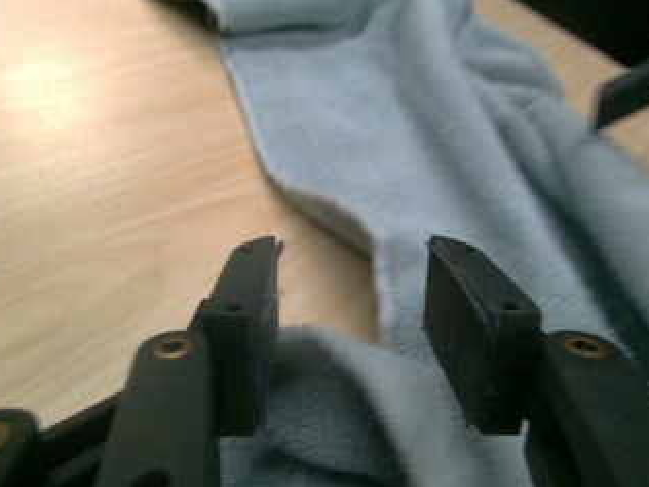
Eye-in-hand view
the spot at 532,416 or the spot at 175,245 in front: The spot at 532,416
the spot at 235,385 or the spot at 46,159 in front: The spot at 235,385
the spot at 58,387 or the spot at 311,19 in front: The spot at 58,387
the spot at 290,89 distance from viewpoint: 10.4 inches
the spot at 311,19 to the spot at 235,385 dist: 11.4 inches
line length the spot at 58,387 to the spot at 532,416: 5.1 inches
